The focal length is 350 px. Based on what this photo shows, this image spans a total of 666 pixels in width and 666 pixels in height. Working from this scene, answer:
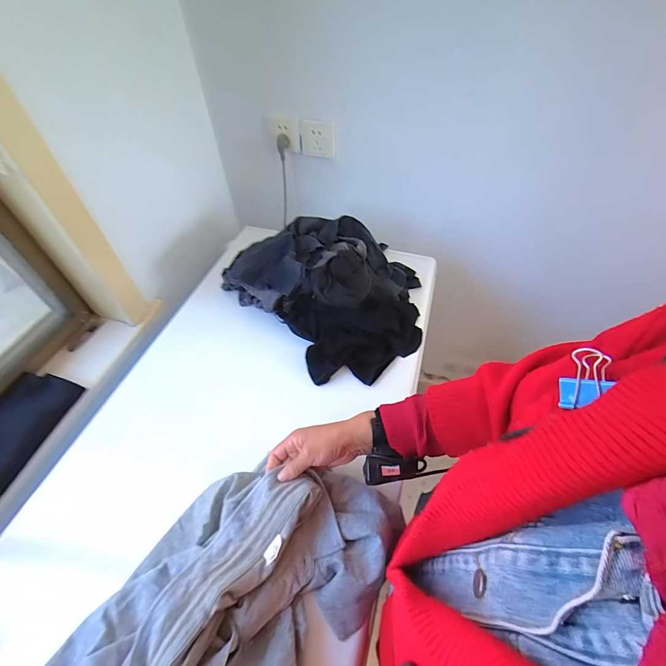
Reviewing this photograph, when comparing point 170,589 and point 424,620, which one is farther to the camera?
point 170,589

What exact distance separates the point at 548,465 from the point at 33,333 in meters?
0.909

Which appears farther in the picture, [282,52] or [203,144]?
[203,144]

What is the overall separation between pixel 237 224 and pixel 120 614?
1.114 meters

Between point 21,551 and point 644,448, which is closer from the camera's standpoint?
point 644,448

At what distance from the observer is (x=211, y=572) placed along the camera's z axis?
42.4cm

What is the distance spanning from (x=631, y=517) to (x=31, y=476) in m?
0.857

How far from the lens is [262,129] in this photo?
2.952ft

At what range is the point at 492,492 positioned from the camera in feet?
0.729

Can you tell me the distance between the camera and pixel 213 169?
1089 millimetres

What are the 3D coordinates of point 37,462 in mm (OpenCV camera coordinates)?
(-550, 240, 644)

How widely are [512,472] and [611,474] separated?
2.21 inches

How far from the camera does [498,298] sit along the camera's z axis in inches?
44.66

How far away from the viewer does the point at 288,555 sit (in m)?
0.460

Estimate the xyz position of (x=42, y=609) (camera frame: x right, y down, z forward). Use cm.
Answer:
(-58.4, 55.7, 69.7)

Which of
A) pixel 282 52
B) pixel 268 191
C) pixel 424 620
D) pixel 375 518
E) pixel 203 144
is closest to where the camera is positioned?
pixel 424 620

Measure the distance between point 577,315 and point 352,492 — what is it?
105.2 cm

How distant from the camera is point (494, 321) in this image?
121.5cm

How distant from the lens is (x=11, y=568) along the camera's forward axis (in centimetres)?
71.2

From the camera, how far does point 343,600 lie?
439 mm

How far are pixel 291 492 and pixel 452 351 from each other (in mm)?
1009

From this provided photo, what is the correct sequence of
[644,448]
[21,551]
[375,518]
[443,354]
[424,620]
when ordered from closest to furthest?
[644,448], [424,620], [375,518], [21,551], [443,354]

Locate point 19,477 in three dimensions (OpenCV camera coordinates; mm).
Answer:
(-562, 259, 620)
